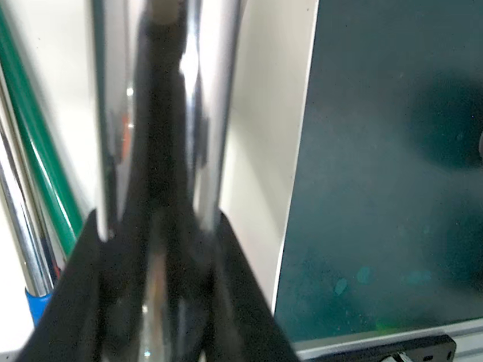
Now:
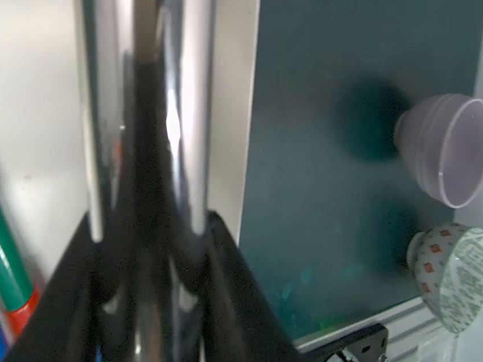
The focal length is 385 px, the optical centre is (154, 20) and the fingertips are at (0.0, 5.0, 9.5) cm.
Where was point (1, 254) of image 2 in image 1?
[64, 213]
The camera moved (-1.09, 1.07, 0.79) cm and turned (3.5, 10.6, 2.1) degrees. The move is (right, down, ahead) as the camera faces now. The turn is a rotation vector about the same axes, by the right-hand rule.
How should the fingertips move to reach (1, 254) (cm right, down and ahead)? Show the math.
In image 1: (64, 213)
Lens distortion: small
Without the rotation = (64, 213) rotated by (-3.5, -10.6, -2.1) degrees = (-12, 262)
Disparity in x = -12 - 1 = -13 px
Pixels from centre = -12 - 154 = -166 px
Depth = (focal length · move right - pixels from centre · move ahead) / disparity = (385 · (-1.09) - (-166) · 0.79) / (-13) = (-419.65 - (-131.14)) / (-13) = -288.51 / (-13) = 22.2 cm
Right of the camera ≈ -8.8 cm
Down from the camera ≈ 12.7 cm
From the fingertips = (right, down, depth) - fingertips = (-8.8, 12.7, 22.2) - (0.0, 5.0, 9.5) = (-8.8, 7.7, 12.7) cm
Between the fingers? no
